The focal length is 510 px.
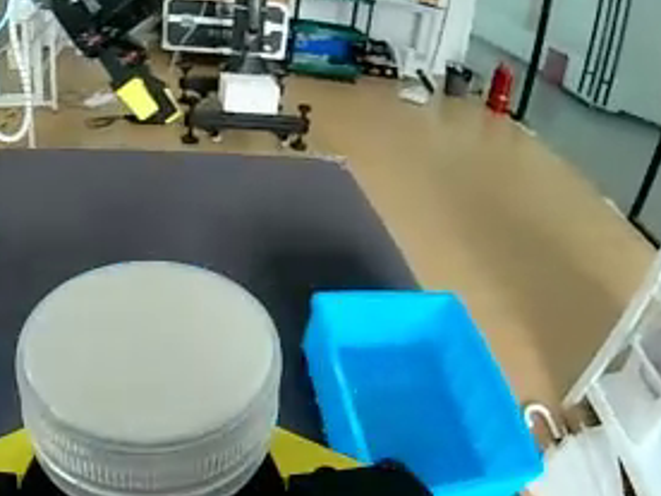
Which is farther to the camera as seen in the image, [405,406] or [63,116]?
[63,116]

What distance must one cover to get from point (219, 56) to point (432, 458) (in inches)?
147.67

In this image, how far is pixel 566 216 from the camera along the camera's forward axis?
296.2 cm

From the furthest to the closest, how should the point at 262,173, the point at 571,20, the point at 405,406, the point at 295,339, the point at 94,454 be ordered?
the point at 571,20 > the point at 262,173 > the point at 295,339 > the point at 405,406 > the point at 94,454

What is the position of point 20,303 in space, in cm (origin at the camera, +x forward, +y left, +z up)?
(46.3, 32.5, -6.1)

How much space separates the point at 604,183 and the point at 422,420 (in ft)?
12.32

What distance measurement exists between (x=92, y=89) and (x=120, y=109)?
39.7 cm

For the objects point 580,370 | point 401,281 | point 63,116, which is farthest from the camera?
point 63,116

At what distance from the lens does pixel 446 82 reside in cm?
452.6

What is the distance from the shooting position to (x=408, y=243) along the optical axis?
89.63 inches

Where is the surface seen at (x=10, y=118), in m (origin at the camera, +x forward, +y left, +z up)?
(2.450, 1.812, 0.780)

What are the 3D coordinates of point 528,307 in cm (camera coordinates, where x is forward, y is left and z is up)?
(209.4, -88.1, -25.0)

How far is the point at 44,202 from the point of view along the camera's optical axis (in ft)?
2.03

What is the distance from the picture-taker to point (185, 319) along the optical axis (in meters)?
0.08

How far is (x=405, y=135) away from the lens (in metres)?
3.36

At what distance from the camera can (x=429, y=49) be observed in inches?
187.12

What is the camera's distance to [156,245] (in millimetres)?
605

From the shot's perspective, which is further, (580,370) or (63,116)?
(63,116)

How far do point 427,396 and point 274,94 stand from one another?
239.3 centimetres

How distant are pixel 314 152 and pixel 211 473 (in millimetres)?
2821

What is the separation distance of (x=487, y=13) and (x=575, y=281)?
3.43 metres

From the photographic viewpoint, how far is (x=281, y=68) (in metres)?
3.91

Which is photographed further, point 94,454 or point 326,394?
point 326,394
